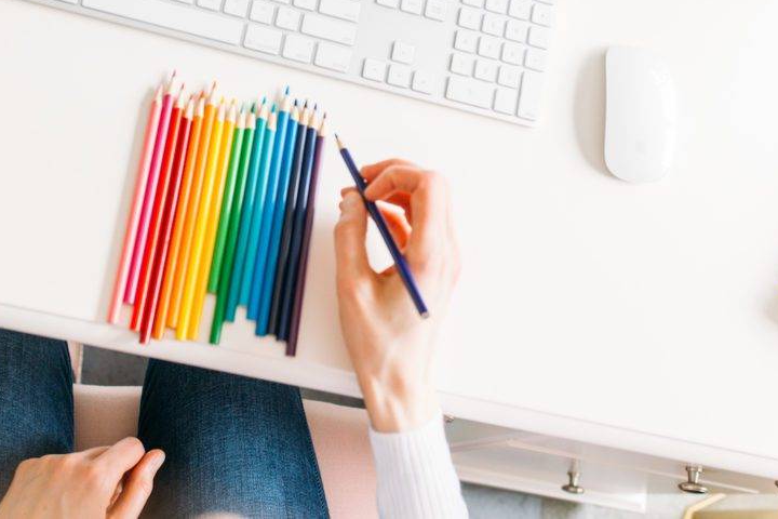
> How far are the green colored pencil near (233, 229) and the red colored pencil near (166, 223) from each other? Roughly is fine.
0.05 m
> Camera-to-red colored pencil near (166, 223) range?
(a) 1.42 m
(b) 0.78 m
(b) 0.78 m
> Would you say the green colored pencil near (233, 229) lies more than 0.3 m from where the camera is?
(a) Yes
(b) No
(a) Yes
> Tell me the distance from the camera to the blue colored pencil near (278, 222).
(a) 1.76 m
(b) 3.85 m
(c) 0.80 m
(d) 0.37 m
(c) 0.80 m
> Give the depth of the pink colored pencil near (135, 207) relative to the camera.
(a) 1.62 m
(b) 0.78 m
(b) 0.78 m
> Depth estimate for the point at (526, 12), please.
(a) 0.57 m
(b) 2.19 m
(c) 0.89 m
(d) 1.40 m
(c) 0.89 m
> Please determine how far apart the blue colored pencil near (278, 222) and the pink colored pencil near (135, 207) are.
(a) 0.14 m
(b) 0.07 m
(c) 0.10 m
(c) 0.10 m
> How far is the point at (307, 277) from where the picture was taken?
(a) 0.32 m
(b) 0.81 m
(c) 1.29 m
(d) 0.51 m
(b) 0.81 m
